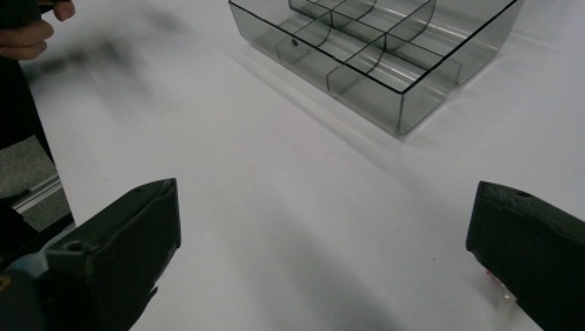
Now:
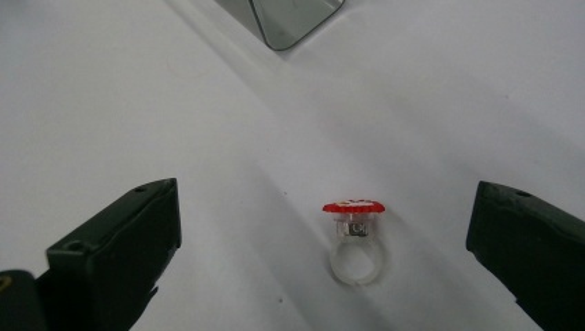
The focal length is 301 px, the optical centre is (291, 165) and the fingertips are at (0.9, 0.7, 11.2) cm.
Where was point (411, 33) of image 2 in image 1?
[511, 121]
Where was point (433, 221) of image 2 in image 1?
out of view
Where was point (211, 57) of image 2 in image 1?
[335, 140]
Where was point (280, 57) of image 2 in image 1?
[398, 140]
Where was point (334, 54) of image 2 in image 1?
[447, 138]
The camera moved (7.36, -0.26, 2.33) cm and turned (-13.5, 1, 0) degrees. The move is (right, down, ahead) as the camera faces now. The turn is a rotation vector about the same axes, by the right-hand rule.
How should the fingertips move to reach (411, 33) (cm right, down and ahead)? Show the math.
Same point in image 1: (511, 121)
Lens distortion: small
Corrected for the turn = (511, 121) rotated by (13.5, -1, 0) degrees = (517, 46)
Parallax in x = 517 - 411 = 106 px
Pixels from centre = 517 - 291 = 226 px
Depth = (focal length * move right - pixels from centre * move ahead) / parallax = (301 * 7.36 - 226 * 2.33) / 106 = (2215.36 - 526.58) / 106 = 1688.78 / 106 = 15.9 cm
Right of the camera = (x - centre x) * depth / focal length = (411 - 291) * 15.9 / 301 = 6.3 cm
Down from the camera = (y - centre y) * depth / focal length = (33 - 165) * 15.9 / 301 = -7.0 cm
From the fingertips = (right, down, depth) - fingertips = (6.3, -7.0, 15.9) - (0.9, 0.7, 11.2) = (5.4, -7.7, 4.7) cm
Between the fingers? no
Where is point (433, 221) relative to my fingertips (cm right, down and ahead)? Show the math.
Same point in image 1: out of view, so can't triangulate
Depth by eye ≈ 12.1 cm
Right of the camera = (x - centre x) * depth / focal length = (433 - 291) * 12.1 / 301 = 5.7 cm
Down from the camera = (y - centre y) * depth / focal length = (221 - 165) * 12.1 / 301 = 2.3 cm
From the fingertips = (right, down, depth) - fingertips = (5.7, 2.3, 12.1) - (0.9, 0.7, 11.2) = (4.8, 1.6, 0.9) cm
Between the fingers? maybe
